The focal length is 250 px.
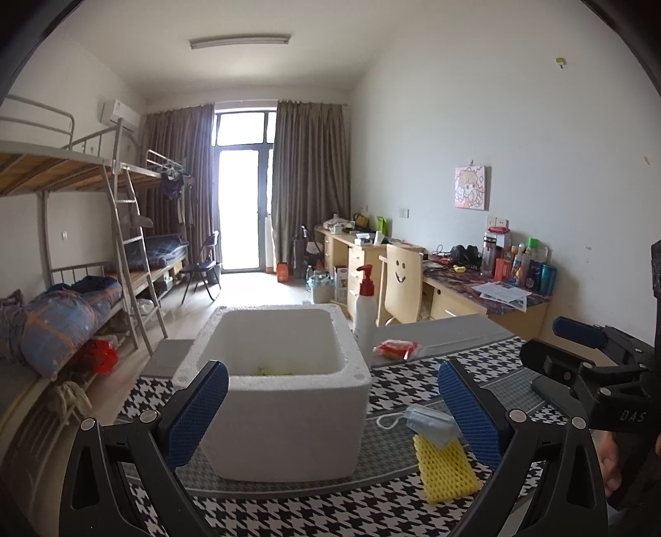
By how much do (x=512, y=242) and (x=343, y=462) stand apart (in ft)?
4.728

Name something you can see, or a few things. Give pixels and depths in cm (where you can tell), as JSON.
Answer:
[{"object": "white foam box", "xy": [285, 397], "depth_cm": 18.4}, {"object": "blue face mask", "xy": [430, 424], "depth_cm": 27.6}, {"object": "white pump bottle", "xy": [366, 318], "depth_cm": 43.0}, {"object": "yellow foam net sleeve", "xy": [444, 469]}, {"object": "houndstooth tablecloth", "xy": [331, 512]}, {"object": "red packet", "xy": [397, 349], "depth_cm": 49.6}]

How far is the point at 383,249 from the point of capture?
6.234ft

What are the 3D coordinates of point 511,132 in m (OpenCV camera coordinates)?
(1.025, -0.884, 0.977)

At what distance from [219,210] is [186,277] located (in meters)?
1.117

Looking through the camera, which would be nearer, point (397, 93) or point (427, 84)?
point (427, 84)

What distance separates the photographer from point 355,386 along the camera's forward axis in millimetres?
191

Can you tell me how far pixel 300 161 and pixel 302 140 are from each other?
1.139 ft

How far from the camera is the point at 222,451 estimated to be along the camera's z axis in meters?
0.198

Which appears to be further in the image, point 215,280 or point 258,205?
point 258,205

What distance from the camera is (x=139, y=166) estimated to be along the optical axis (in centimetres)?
271.8

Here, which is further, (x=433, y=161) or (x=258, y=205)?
(x=258, y=205)

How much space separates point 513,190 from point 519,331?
804 millimetres

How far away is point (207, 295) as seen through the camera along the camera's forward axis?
9.354 feet

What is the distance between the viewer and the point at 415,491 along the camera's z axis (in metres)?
0.214

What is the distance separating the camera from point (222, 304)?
8.601 ft

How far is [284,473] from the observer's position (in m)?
0.221

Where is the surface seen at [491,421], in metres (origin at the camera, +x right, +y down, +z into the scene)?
(0.051, 0.043, 0.062)
